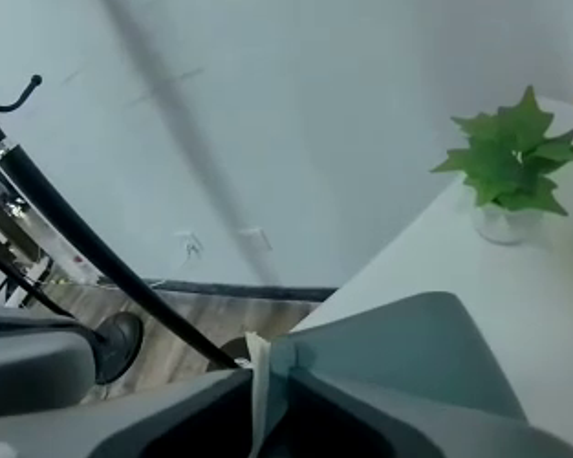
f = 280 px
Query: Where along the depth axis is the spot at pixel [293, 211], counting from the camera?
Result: About 770 mm from the camera.
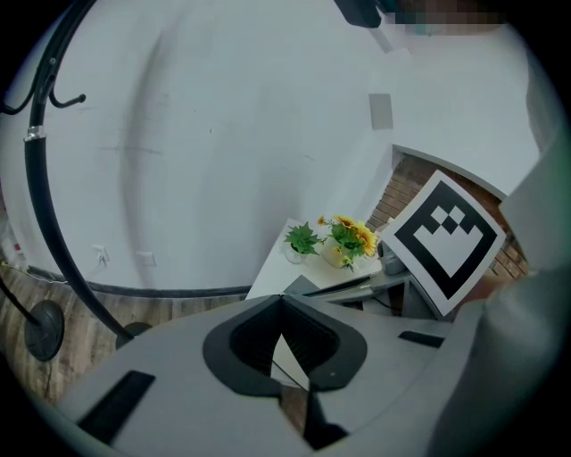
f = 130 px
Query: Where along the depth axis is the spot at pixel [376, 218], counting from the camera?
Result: About 849 mm from the camera.
